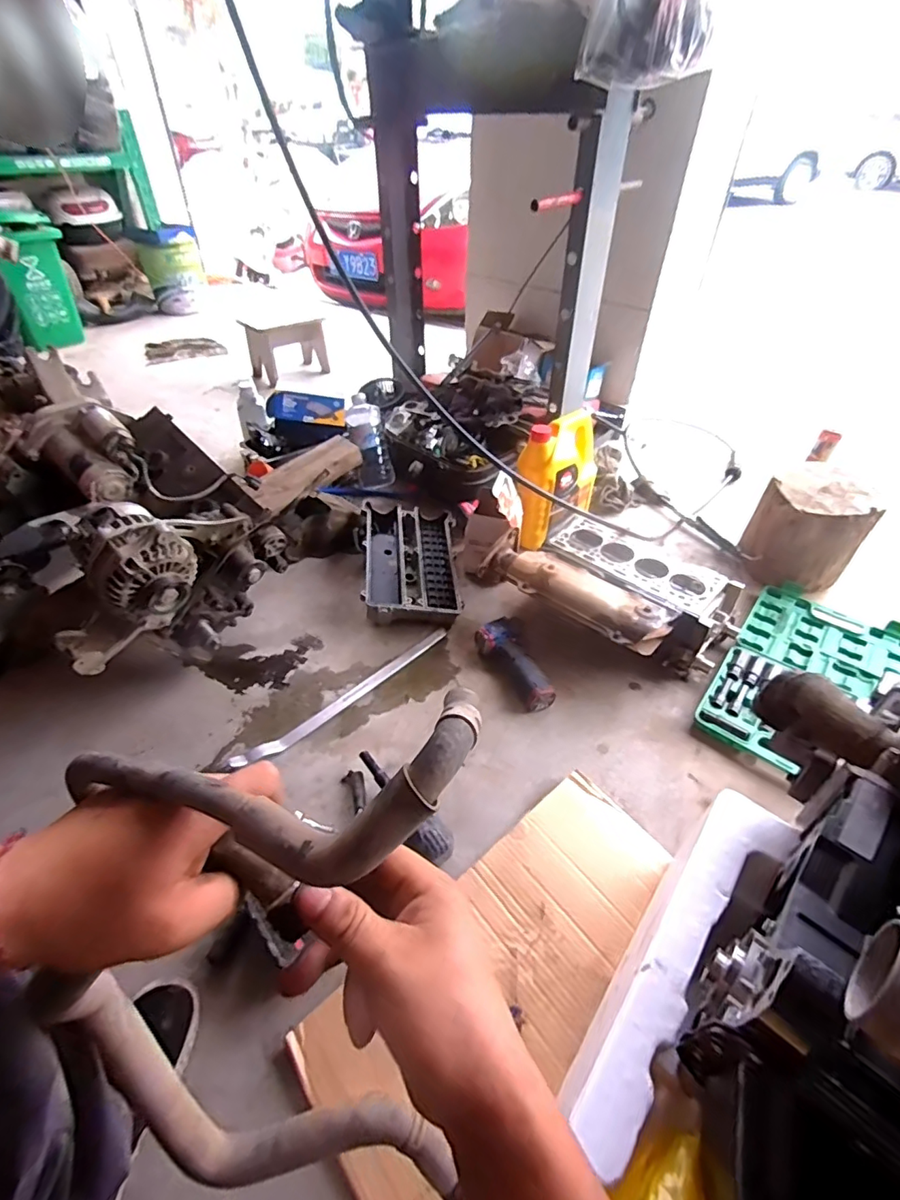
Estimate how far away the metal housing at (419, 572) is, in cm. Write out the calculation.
Endpoints: (415, 507), (415, 622)
Actual size ≈ 26.4 cm
Apparent size = 622 - 507 = 115 px
Focal length ≈ 520 px
Distance = focal length * actual size / apparent size = 520 * 26.4 / 115 = 119.4 cm
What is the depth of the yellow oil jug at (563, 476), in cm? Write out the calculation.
Endpoints: (535, 424), (540, 549)
Actual size ≈ 29.7 cm
Apparent size = sqrt((540 - 535)^2 + (549 - 424)^2) = 125 px
Distance = focal length * actual size / apparent size = 520 * 29.7 / 125 = 123.6 cm
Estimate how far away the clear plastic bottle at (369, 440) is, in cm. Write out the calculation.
Endpoints: (358, 394), (378, 486)
Actual size ≈ 26.2 cm
Apparent size = sqrt((378 - 358)^2 + (486 - 394)^2) = 94 px
Distance = focal length * actual size / apparent size = 520 * 26.2 / 94 = 144.9 cm
